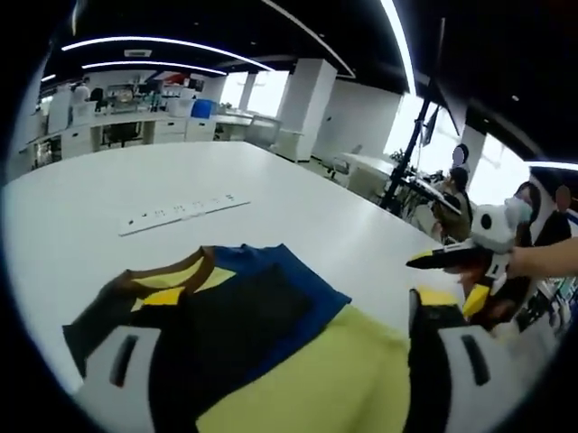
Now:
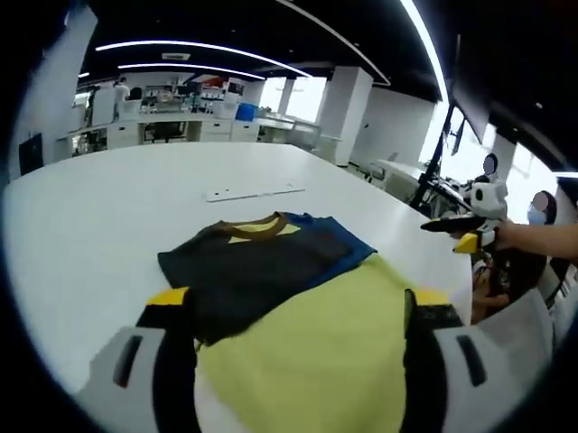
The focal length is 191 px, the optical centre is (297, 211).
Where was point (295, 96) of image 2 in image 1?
[257, 90]
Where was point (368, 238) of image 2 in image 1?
[333, 272]
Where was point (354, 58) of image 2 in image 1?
[318, 49]
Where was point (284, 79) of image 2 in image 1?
[245, 74]
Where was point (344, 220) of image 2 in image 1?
[300, 247]
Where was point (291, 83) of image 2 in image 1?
[252, 77]
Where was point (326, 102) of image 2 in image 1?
[288, 96]
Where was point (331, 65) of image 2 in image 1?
[294, 58]
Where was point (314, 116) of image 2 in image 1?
[275, 111]
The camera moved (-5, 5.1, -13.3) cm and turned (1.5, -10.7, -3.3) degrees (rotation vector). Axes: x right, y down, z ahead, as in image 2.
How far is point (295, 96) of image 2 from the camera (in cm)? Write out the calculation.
In image 1: (257, 90)
Lens distortion: too large to triangulate
Depth ~ 564.9 cm
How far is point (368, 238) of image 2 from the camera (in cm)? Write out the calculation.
In image 1: (333, 272)
Lens distortion: small
Corrected for the turn = (333, 272) rotated by (-1.5, 10.7, 3.3) degrees = (368, 284)
Disparity in y = 284 - 238 = 46 px
Pixels from centre = 284 - 211 = 73 px
Depth = (focal length * move down - pixels from centre * move ahead) / disparity = (191 * 5.1 - 73 * (-13.3)) / 46 = (974.1 - (-970.9)) / 46 = 1945 / 46 = 42.3 cm
